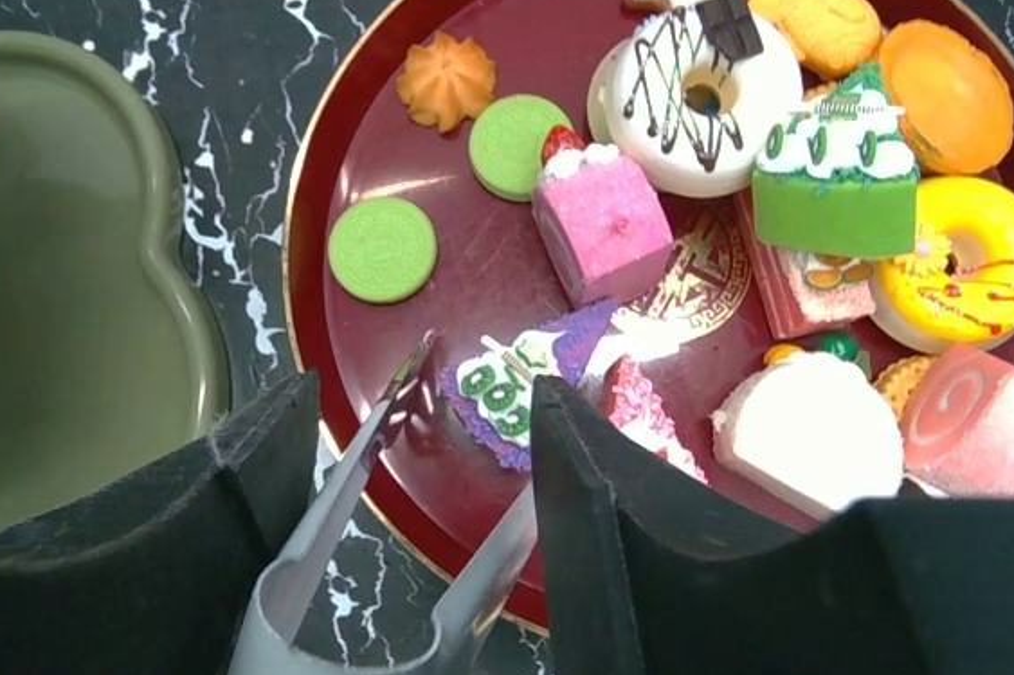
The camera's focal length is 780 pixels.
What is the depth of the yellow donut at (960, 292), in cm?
28.3
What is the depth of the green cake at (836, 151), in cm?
25.1
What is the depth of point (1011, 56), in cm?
29.9
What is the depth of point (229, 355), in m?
0.325
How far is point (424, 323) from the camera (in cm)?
31.9
